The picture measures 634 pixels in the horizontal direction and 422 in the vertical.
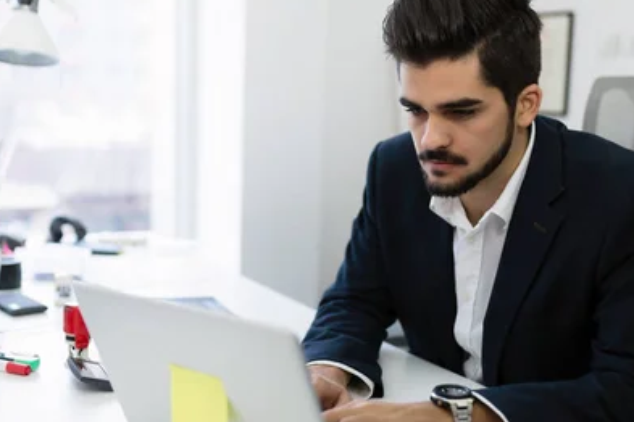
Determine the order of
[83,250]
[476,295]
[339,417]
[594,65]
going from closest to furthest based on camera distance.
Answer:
[339,417], [476,295], [83,250], [594,65]

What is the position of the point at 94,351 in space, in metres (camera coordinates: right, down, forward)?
(-0.39, 0.25, 1.54)

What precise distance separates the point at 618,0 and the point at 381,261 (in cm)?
176

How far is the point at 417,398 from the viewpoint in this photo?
53.8 inches

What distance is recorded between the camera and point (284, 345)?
0.86 metres

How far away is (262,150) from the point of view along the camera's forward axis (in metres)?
3.12

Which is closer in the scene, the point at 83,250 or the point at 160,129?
the point at 83,250

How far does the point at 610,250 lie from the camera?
1.35 m

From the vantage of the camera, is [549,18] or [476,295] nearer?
[476,295]

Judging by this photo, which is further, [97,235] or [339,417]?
[97,235]

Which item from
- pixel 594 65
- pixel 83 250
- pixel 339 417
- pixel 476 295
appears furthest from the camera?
pixel 594 65

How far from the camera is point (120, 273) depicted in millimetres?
2235

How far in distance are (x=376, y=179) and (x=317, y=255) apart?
1.62 meters

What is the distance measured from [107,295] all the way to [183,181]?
242 cm

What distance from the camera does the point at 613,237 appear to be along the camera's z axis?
1.35 m

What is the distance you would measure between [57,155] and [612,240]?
2.32 metres

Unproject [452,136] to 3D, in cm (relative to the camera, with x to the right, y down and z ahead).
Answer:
(21, -12, 140)

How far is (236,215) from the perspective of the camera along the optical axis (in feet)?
10.3

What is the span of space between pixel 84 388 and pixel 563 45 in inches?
92.0

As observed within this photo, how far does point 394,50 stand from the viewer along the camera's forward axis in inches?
56.5

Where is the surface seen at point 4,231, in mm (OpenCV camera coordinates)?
(-880, 57, 2496)

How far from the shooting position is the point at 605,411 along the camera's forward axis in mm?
1185

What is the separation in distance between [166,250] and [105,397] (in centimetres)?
122
